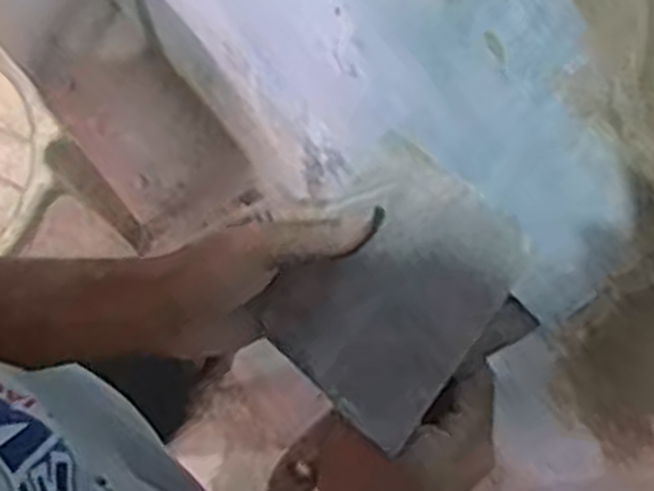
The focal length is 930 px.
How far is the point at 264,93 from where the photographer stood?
1.34 m

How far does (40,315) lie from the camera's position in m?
0.49

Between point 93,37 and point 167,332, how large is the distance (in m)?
1.31

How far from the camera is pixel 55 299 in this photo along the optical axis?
49.0cm

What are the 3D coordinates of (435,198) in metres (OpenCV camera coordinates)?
(0.056, -0.024, 0.482)

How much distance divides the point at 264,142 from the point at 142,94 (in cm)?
38.1

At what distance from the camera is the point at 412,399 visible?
0.48 m

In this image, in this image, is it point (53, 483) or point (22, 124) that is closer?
point (53, 483)

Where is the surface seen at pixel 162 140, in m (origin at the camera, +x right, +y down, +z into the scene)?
(-0.289, -0.184, 1.628)

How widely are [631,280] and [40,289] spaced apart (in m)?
0.47

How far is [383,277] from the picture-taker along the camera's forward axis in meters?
0.50

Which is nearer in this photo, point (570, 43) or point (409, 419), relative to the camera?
point (409, 419)

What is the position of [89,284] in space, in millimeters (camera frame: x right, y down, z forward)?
(-127, 21, 494)

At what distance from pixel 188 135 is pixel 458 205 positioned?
3.896ft

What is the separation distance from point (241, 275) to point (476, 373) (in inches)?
5.63

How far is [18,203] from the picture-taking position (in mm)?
1144

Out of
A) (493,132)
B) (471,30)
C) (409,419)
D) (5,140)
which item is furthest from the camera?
(5,140)

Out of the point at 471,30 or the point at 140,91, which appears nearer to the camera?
the point at 471,30

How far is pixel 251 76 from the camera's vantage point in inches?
52.78

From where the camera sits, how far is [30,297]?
0.49 m

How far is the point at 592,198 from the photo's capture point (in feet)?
2.33

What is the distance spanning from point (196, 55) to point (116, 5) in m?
0.32

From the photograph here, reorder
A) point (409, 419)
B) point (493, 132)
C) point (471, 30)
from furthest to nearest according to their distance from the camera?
point (493, 132), point (471, 30), point (409, 419)
